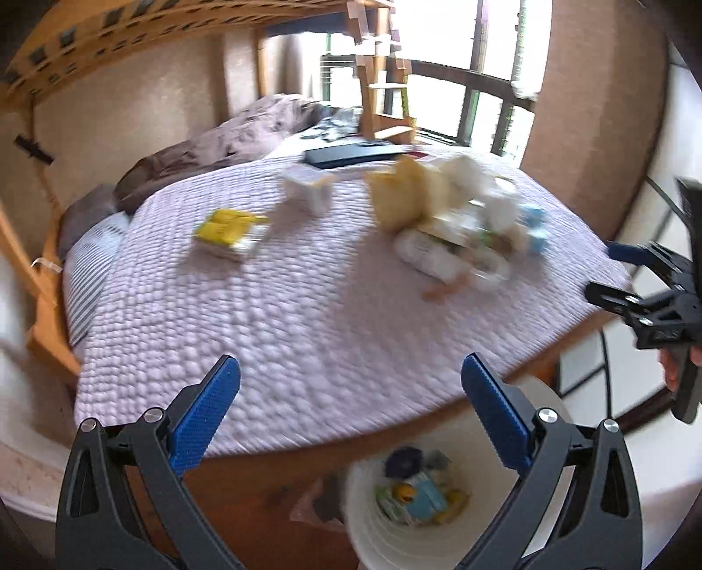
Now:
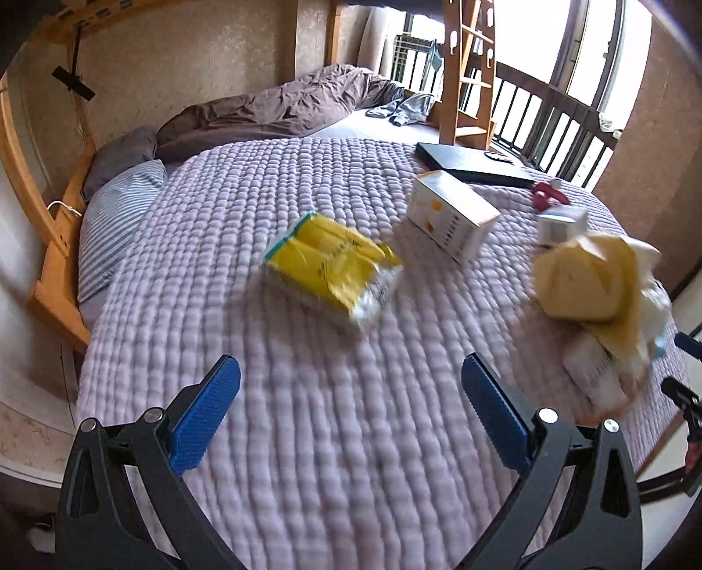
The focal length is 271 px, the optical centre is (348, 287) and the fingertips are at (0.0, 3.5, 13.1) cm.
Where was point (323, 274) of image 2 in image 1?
[220, 233]
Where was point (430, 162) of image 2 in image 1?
[307, 161]
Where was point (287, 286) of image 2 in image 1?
[206, 245]
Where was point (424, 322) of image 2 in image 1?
[285, 249]
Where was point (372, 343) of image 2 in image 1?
[250, 264]
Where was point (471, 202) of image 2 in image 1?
[314, 175]
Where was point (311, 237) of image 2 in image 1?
[217, 219]
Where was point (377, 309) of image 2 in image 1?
[253, 245]
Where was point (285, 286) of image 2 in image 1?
[205, 244]
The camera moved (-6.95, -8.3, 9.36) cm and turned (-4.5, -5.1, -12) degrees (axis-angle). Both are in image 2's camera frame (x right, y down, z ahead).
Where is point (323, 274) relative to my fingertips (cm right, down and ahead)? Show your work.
Match in image 1: (220, 233)
Lens distortion: too large to triangulate
Depth by eye ≈ 13.9 cm
Right of the camera = (x − centre x) × depth / focal length = (323 − 348) × 13.9 / 271 = -1.3 cm
Down from the camera = (y − centre y) × depth / focal length = (274 − 287) × 13.9 / 271 = -0.7 cm
Offset = (right, down, depth) − fingertips = (-1.3, -0.7, 13.9) − (0.0, 3.5, 13.1) = (-1.3, -4.2, 0.8) cm
Between the fingers? no
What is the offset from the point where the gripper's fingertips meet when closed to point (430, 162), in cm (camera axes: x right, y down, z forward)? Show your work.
Match in image 1: (307, 161)
Lens distortion: too large to triangulate
Depth by eye ≈ 25.0 cm
Right of the camera ≈ 8.5 cm
Down from the camera ≈ -13.0 cm
Offset = (right, down, depth) − fingertips = (8.5, -13.0, 25.0) − (0.0, 3.5, 13.1) = (8.5, -16.5, 11.9) cm
Between the fingers? no
